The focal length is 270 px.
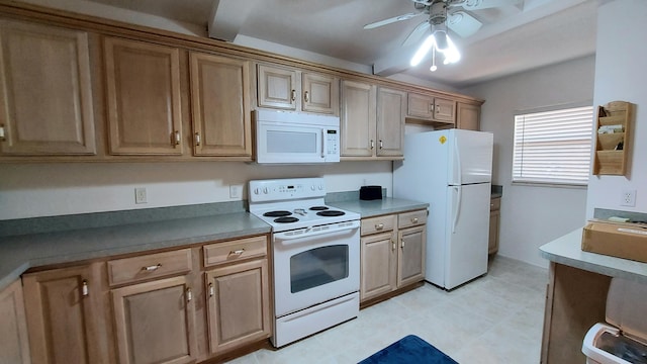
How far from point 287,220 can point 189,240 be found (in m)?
0.67

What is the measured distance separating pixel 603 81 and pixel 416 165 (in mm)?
1524

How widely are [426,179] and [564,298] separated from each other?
1.59 meters

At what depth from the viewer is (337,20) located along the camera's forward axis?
206 cm

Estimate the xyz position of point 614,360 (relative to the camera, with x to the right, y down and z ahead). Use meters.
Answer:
(1.12, 0.69, 1.04)

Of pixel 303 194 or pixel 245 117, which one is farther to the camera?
pixel 303 194

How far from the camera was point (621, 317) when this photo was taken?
3.81ft

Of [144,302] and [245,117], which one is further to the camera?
[245,117]

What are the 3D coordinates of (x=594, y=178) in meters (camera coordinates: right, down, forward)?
(1.90, -0.02, 1.87)

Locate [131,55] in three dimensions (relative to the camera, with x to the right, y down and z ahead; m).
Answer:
(-1.18, -0.78, 1.65)

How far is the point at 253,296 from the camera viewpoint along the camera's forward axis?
6.07 feet

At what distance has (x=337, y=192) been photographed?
290cm

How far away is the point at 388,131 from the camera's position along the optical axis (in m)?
2.87

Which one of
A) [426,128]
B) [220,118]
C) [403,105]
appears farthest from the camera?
[426,128]

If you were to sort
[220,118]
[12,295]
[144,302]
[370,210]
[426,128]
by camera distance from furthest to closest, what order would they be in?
1. [426,128]
2. [370,210]
3. [220,118]
4. [144,302]
5. [12,295]

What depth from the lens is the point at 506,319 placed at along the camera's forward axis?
2309 millimetres

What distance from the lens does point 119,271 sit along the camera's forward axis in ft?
4.75

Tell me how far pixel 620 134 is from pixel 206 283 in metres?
2.82

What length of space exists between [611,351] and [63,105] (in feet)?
9.67

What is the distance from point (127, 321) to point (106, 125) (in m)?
1.14

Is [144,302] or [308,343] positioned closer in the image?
[144,302]

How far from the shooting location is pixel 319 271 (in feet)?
6.99

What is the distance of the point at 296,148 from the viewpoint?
2.27 m
